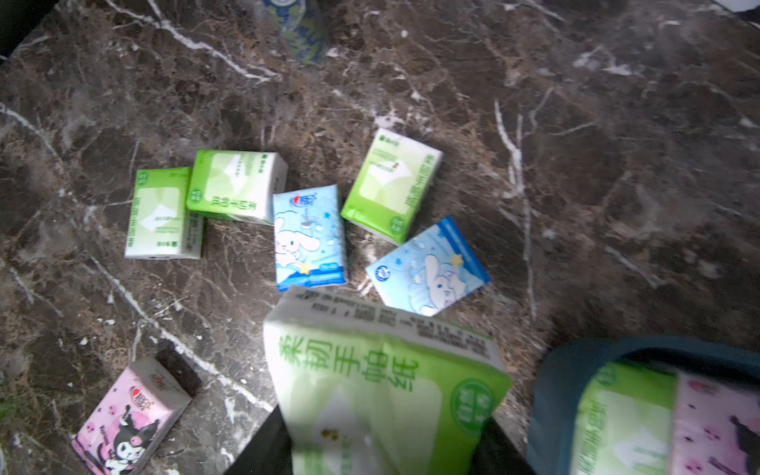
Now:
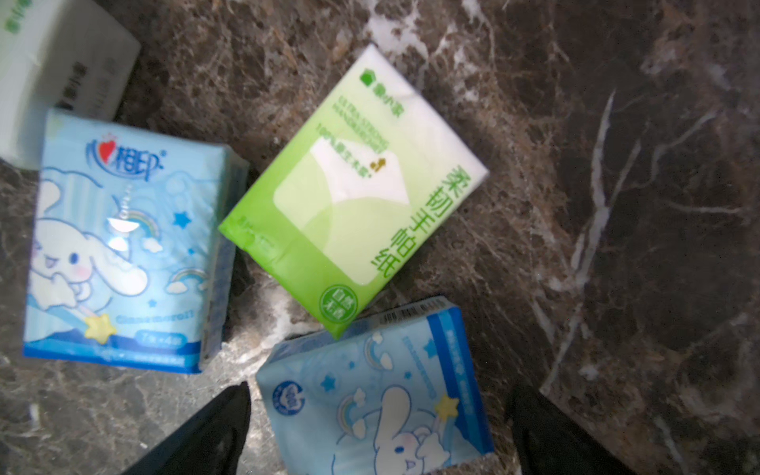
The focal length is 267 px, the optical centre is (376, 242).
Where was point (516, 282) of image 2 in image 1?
[485, 201]
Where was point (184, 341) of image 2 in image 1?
[337, 266]
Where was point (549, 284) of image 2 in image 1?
[503, 196]
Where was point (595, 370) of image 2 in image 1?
[552, 232]
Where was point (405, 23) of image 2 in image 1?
[390, 114]
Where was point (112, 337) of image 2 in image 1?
[310, 271]
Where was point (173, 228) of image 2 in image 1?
[324, 219]
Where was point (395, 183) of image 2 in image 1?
[404, 169]
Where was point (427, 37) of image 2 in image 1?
[401, 115]
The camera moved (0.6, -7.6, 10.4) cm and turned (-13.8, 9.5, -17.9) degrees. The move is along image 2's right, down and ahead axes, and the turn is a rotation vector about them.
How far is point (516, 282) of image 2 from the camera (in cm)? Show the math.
Match in image 1: (485, 201)
Lens distortion: small
With the camera's turn undone = (485, 201) rotated by (13.8, -9.5, 17.9) degrees = (458, 166)
Shift in y = 166 - 282 = -116 px
Pixels from centre = 166 - 242 = -76 px
Depth = (focal length × move down - pixels from centre × move ahead) / shift = (267 × (-7.6) - (-76) × 10.4) / (-116) = (-2029.2 - (-790.4)) / (-116) = -1238.8 / (-116) = 10.7 cm
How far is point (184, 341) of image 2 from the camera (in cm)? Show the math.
Match in image 1: (337, 266)
Lens distortion: small
With the camera's turn undone = (337, 266) rotated by (13.8, -9.5, 17.9) degrees = (294, 181)
Shift in y = 181 - 341 = -160 px
Pixels from centre = 181 - 242 = -61 px
Depth = (focal length × move down - pixels from centre × move ahead) / shift = (267 × (-7.6) - (-61) × 10.4) / (-160) = (-2029.2 - (-634.4)) / (-160) = -1394.8 / (-160) = 8.7 cm
